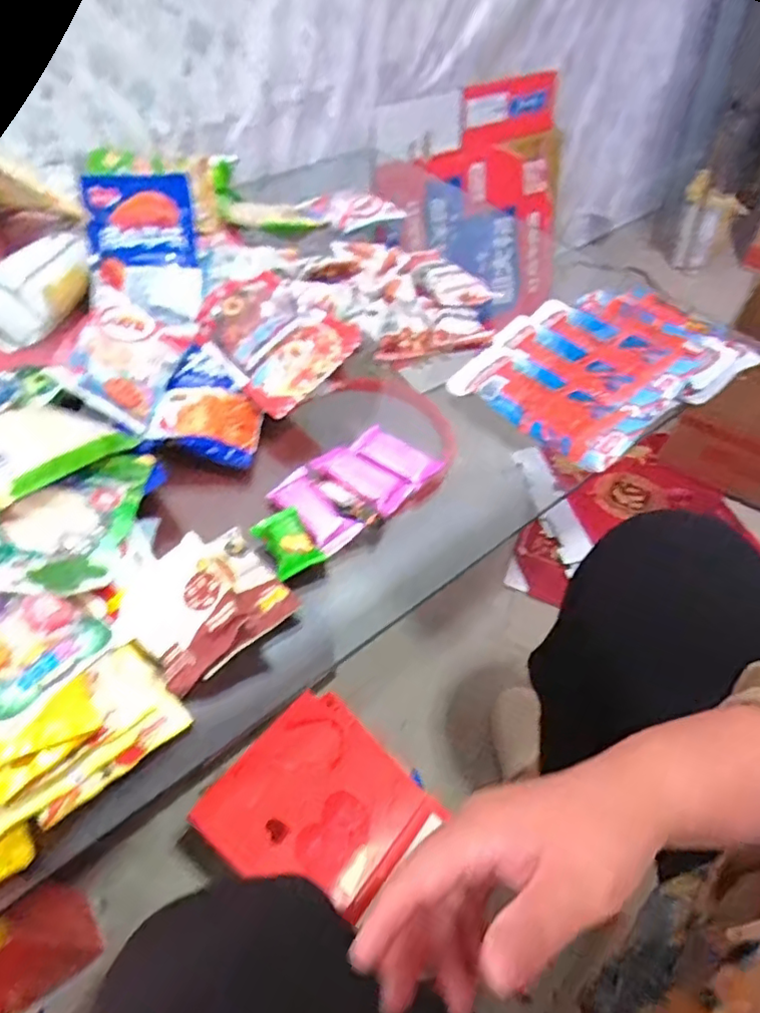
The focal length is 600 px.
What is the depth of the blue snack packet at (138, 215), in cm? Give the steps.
Opposite edges: (88, 220), (194, 220)
Real span ≈ 11.9 cm
Span in pixels = 194 - 88 = 106 px
Depth = focal length · real span / span in pixels = 600 · 11.9 / 106 = 67.4 cm
